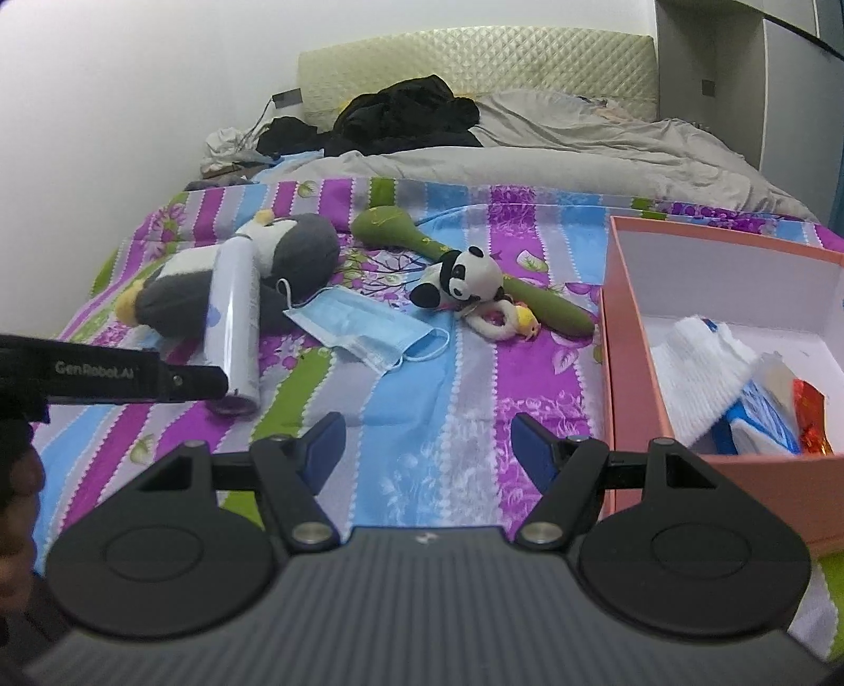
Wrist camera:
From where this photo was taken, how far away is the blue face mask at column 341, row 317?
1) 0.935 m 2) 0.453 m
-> 2
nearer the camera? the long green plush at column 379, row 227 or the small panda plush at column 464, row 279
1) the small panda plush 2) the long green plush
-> 1
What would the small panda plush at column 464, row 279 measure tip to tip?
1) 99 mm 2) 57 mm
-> 1
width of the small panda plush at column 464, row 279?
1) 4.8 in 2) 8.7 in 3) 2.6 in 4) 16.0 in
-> 3
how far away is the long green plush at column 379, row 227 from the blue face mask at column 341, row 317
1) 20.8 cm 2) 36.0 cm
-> 1
